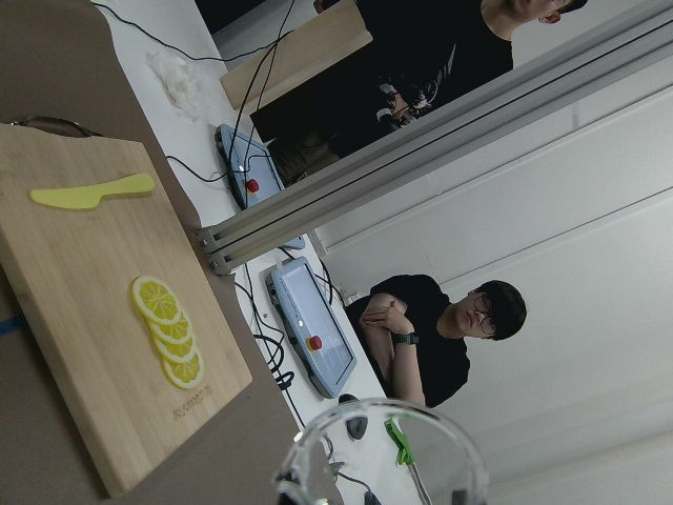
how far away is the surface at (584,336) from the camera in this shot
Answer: 2.40m
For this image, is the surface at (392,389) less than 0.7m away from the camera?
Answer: no
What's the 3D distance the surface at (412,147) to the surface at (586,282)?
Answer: 2.13m
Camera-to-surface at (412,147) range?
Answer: 0.56m
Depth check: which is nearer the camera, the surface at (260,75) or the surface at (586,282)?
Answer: the surface at (260,75)
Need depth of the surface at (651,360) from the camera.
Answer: 2.35m
